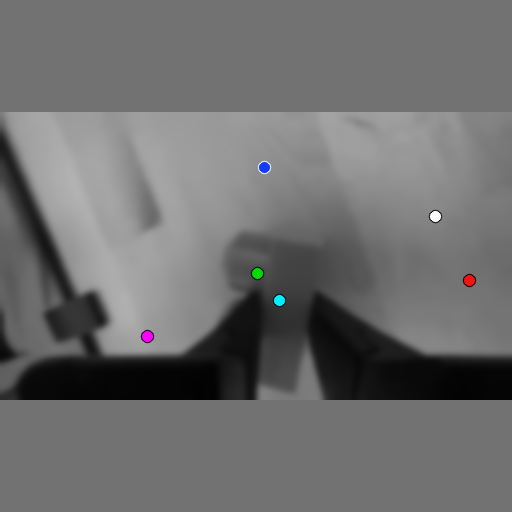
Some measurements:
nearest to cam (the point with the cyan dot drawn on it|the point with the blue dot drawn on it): point with the cyan dot drawn on it
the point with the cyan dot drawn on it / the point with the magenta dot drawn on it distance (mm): 111
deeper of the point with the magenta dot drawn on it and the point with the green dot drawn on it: point with the magenta dot drawn on it
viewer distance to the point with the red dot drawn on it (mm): 101
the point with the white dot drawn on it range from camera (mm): 101
